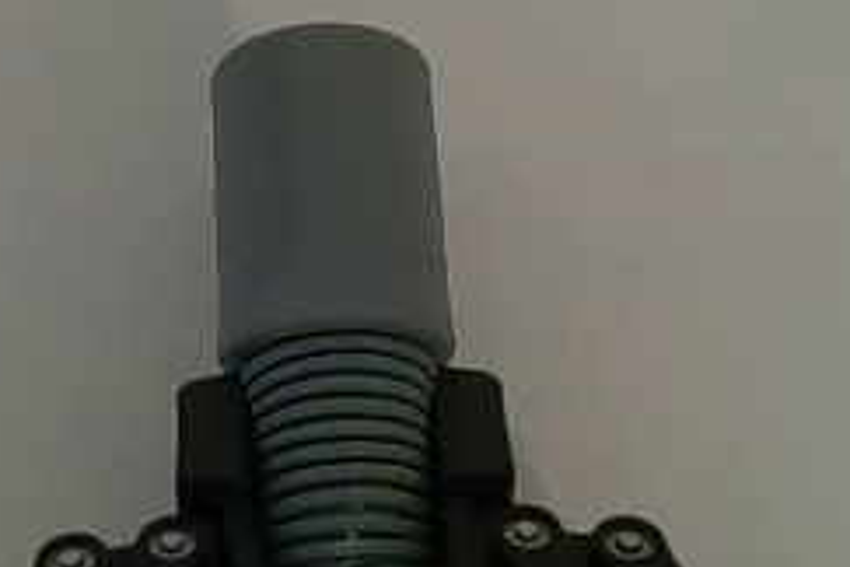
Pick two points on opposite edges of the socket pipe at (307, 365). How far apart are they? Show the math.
Actual size ≈ 2.7 cm
Opposite edges: (229, 369), (446, 358)
Size in pixels = √((446 − 229)² + (369 − 358)²) = 217 px
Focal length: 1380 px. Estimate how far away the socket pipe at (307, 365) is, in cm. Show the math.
Distance = focal length × actual size / size in pixels = 1380 × 2.7 / 217 = 17.2 cm
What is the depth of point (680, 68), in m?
0.204
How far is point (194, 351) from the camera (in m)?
0.193
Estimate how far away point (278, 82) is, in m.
0.180
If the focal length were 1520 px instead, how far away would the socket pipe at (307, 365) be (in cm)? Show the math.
Distance = focal length × actual size / size in pixels = 1520 × 2.7 / 217 = 18.9 cm
